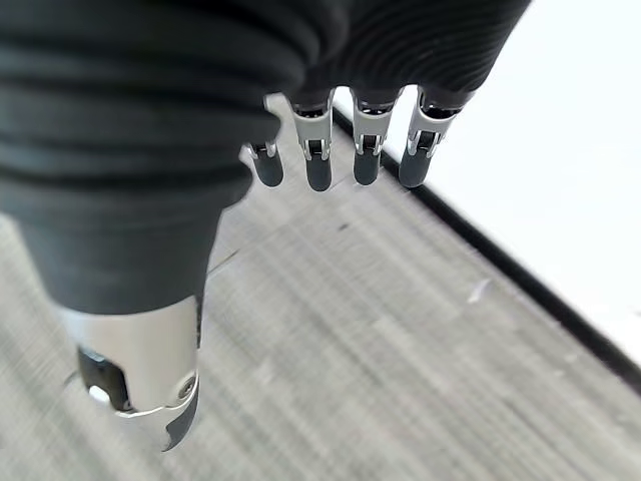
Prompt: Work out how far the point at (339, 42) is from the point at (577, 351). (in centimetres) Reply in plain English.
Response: The direct distance between the point at (339, 42) and the point at (577, 351) works out to 75.2 centimetres.

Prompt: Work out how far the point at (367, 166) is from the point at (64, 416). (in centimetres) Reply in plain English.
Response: The direct distance between the point at (367, 166) and the point at (64, 416) works out to 53.5 centimetres.

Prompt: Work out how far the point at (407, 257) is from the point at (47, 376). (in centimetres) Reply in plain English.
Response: The direct distance between the point at (407, 257) and the point at (47, 376) works out to 62.8 centimetres.

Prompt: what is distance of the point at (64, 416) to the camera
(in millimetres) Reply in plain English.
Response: Seen from the camera, the point at (64, 416) lies at a depth of 441 millimetres.

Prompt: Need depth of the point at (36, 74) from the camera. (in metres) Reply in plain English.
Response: Seen from the camera, the point at (36, 74) lies at a depth of 0.038 metres.

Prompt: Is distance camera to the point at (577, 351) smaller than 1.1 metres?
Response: yes

